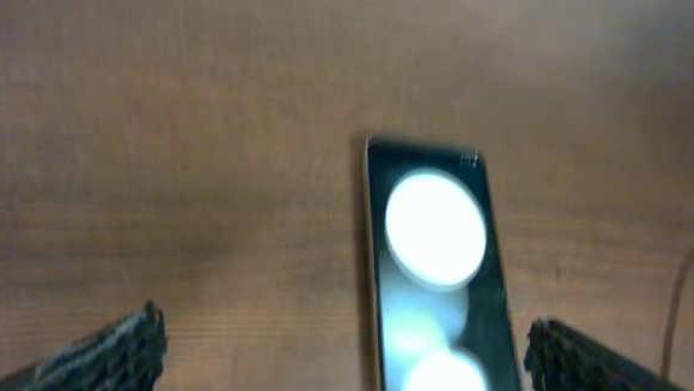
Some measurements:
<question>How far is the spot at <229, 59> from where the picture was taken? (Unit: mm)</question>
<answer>About 201 mm from the camera.</answer>
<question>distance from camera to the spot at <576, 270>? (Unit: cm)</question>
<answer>Close to 22.2 cm.</answer>
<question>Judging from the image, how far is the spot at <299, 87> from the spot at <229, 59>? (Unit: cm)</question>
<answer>Approximately 3.8 cm.</answer>
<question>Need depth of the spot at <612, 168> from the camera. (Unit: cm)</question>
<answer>Approximately 26.7 cm.</answer>
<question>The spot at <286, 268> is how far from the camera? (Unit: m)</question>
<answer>It's roughly 0.170 m from the lens.</answer>
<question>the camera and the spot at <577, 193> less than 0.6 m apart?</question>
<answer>Yep</answer>
